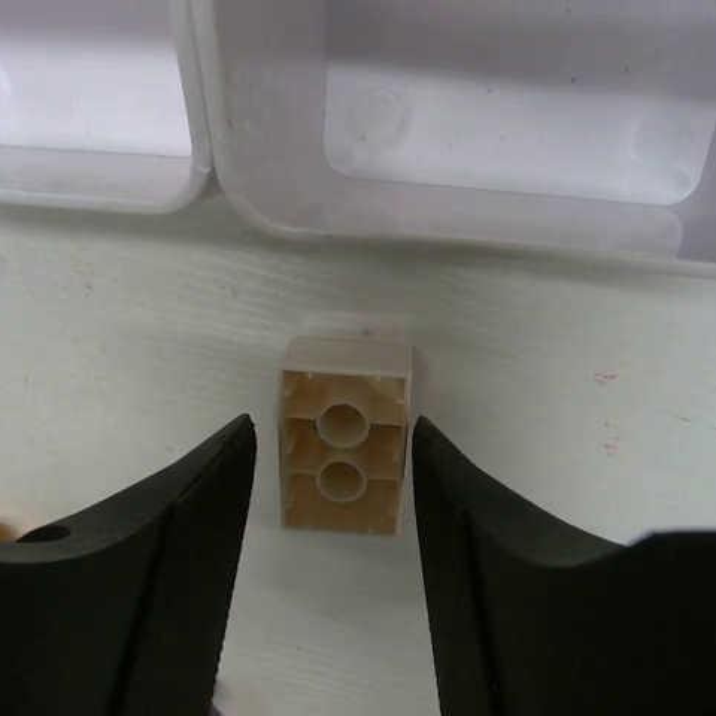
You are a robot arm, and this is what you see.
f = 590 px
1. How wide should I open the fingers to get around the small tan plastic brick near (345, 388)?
31 millimeters
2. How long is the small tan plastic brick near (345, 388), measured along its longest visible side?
49 millimeters
